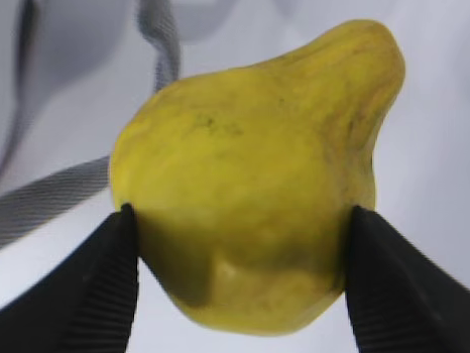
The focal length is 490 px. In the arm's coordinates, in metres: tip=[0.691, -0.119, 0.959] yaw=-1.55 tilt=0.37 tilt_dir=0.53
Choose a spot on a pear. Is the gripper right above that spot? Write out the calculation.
Pear: pixel (253, 179)
Where the gripper would land: (241, 243)
Error right in the picture: about 0.005 m
Error up in the picture: about 0.018 m
Picture right, in the arm's axes = (cos(yaw), sin(yaw)) = (cos(-1.55), sin(-1.55)) = (0.021, -1.000)
Picture up, in the arm's axes = (-sin(yaw), cos(yaw)) = (1.000, 0.021)
Move = error right * picture right + error up * picture up = 0.005 * (0.021, -1.000) + 0.018 * (1.000, 0.021) = (0.018, -0.005) m
Goal = tip + move = (0.691, -0.119) + (0.018, -0.005) = (0.709, -0.124) m
Distance to move = sqrt(0.018^2 + (-0.005)^2) = 0.019 m
Lined up (within 0.02 m)? 0.019 < 0.02, so yes
